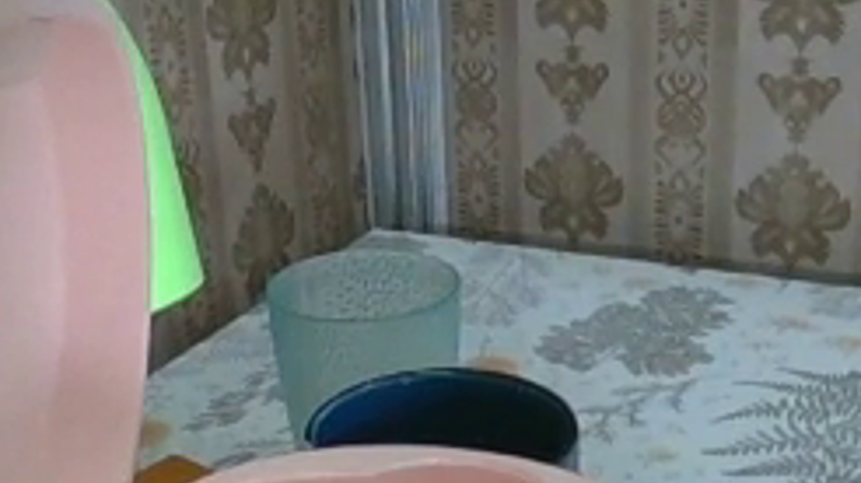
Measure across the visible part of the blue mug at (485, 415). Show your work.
True size ≈ 8.4 cm
Opposite edges: (329, 401), (576, 424)
Apparent size = √((576 − 329)² + (424 − 401)²) = 248 px
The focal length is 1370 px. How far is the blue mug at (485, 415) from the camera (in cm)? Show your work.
Distance from the camera = focal length × true size / apparent size = 1370 × 8.4 / 248 = 46.4 cm
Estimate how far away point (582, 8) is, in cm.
84.4
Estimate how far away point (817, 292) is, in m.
0.758
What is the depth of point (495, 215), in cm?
92.3
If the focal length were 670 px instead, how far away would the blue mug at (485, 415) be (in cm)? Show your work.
Distance from the camera = focal length × true size / apparent size = 670 × 8.4 / 248 = 22.7 cm
